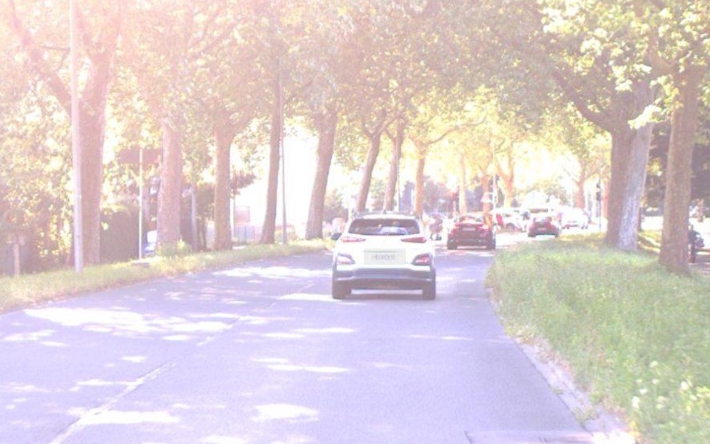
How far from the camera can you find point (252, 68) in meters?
78.3

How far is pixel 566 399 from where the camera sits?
2310 centimetres

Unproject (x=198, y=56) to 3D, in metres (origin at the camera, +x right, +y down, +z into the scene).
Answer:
(-4.03, -4.20, 70.98)

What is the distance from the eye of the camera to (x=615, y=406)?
21875 mm

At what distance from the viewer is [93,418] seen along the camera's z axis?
2081 centimetres

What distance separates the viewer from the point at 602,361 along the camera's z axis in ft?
82.2

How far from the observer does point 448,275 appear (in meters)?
47.7

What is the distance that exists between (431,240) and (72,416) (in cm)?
2689

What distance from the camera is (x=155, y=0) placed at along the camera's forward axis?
66951mm

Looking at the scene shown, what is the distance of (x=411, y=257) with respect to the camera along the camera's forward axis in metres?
47.4

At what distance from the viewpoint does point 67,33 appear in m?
63.4

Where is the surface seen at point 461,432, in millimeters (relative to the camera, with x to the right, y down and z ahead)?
(765, 1505, 19951)

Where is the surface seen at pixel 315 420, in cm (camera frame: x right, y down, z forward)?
(-30, 148, 2083)
